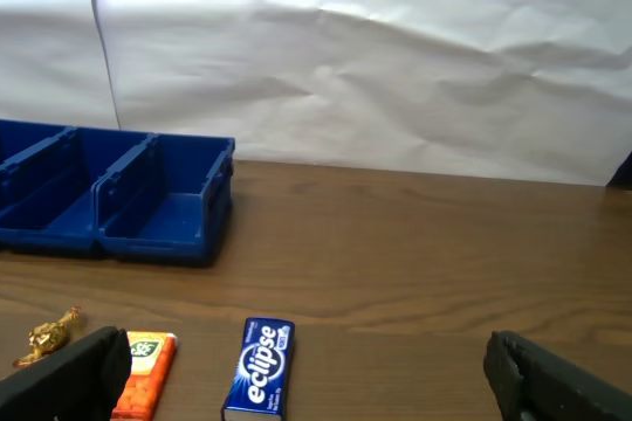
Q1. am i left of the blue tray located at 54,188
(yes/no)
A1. No.

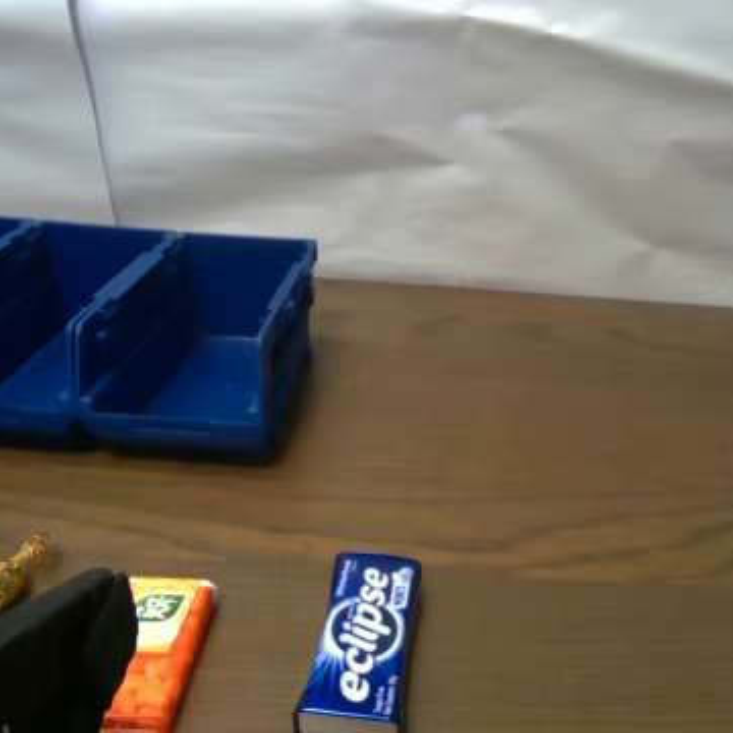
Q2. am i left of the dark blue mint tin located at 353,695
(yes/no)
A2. No.

